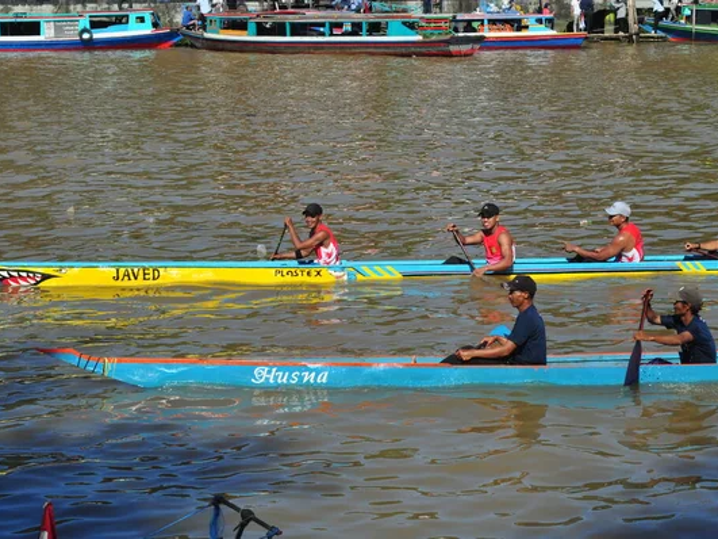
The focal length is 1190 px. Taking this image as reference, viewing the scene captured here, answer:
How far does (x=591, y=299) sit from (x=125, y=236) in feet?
27.9

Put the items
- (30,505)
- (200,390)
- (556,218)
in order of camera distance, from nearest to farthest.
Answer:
(30,505) → (200,390) → (556,218)

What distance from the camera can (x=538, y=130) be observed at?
30.9 m

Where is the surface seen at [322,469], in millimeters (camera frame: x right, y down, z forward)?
(-333, 1819, 10821)

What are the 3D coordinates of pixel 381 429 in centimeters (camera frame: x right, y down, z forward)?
(23, 158, 1173)

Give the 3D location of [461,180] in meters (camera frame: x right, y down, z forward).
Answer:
(2.16, -1.86, 24.97)

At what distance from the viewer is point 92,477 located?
34.7ft

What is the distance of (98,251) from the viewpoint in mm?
19799

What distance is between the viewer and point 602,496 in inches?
402

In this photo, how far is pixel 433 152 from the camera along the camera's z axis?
28.2 m

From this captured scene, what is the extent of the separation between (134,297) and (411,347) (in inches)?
183

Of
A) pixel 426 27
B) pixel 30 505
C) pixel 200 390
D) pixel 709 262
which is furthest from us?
pixel 426 27

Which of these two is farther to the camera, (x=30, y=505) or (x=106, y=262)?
(x=106, y=262)

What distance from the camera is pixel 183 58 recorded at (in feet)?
157

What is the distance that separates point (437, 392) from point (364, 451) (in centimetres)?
158

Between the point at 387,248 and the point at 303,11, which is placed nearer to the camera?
the point at 387,248

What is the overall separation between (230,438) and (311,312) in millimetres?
4939

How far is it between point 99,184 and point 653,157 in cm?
1245

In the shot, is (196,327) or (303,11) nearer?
(196,327)

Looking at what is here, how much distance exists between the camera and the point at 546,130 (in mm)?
30872

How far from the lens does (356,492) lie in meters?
10.3

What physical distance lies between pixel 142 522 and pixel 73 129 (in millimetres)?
23159

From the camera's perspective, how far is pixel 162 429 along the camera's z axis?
11.7 meters
